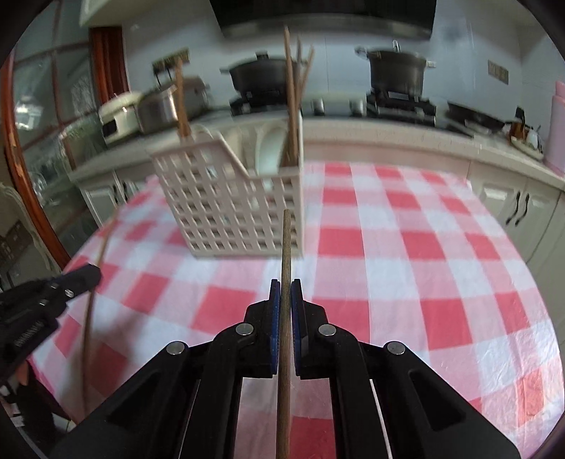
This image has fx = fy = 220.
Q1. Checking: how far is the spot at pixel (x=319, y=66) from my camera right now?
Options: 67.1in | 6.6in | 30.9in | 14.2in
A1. 30.9in

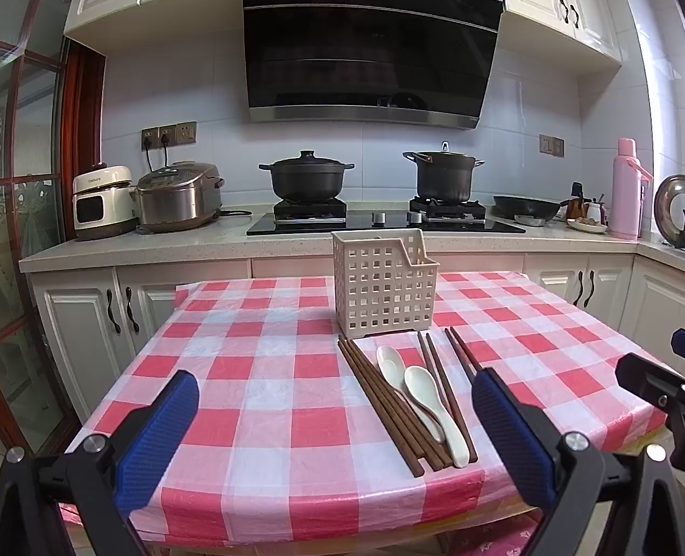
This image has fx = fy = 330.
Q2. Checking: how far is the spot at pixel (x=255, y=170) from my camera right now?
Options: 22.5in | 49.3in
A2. 49.3in

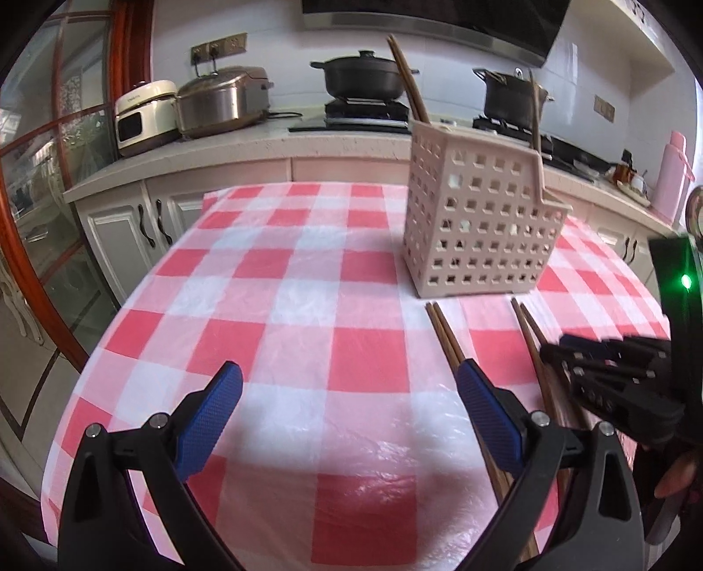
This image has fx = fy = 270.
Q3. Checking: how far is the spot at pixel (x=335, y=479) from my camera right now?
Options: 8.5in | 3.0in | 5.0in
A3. 5.0in

